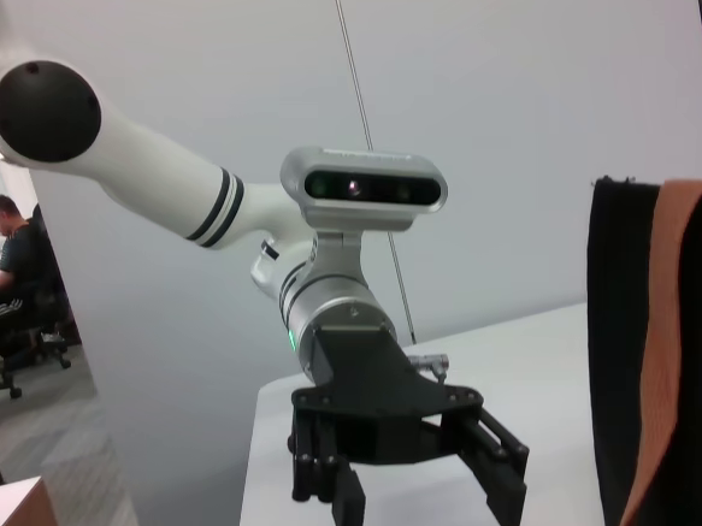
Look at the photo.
**How far off is the seated person near (13, 269) from whoever took this picture in m?**
4.24 meters

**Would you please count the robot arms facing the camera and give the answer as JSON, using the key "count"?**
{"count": 1}

**Quick one: depth of the spot at pixel (12, 415) in m?**
3.62 meters

**Between the seated person near (13, 269) and the spot at pixel (131, 226), how far is it in m?**
3.79 meters

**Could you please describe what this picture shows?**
A white robot arm with a wrist-mounted camera and a black gripper reaches over a white table in front of a pale grey partition, with a black and orange-brown fabric-like item at the right and a person seated in the background at the left.

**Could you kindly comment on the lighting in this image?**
Bright indoor lighting, slightly washed out.

**From the camera's point of view, is the spot at pixel (499, 113) more than 0.58 meters away?**
yes

